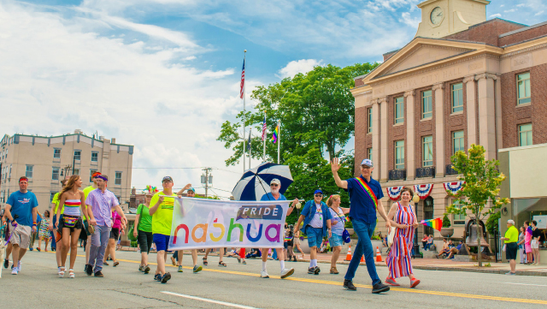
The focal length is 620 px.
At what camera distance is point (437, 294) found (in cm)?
961

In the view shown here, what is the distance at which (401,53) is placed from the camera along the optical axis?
45.1 m

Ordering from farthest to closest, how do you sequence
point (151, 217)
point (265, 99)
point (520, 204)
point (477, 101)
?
point (265, 99), point (477, 101), point (520, 204), point (151, 217)

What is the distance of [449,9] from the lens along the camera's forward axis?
4778 centimetres

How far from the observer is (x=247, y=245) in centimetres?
1254

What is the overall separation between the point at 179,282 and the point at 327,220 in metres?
4.76

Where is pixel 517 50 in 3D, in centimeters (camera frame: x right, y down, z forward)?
(1533, -650, 3872)

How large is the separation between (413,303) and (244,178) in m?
6.06

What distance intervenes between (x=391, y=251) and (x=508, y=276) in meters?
9.05

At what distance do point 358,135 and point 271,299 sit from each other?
1654 inches

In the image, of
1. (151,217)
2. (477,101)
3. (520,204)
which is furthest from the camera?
(477,101)

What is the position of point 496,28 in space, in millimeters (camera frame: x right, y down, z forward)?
(14572, -8220, 40301)

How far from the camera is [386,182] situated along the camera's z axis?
45583mm

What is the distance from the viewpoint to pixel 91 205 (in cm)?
1188

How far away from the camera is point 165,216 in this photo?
11850 mm

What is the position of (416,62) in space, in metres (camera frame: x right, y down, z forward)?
(10.32, -6.59, 44.53)

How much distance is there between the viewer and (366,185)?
9823 millimetres

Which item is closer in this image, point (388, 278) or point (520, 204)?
point (388, 278)

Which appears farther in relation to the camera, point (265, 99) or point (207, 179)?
point (207, 179)

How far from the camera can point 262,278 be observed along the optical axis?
12.3 m

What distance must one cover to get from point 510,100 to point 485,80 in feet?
6.72

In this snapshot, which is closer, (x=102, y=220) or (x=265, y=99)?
(x=102, y=220)

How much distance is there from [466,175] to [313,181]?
26.3 metres
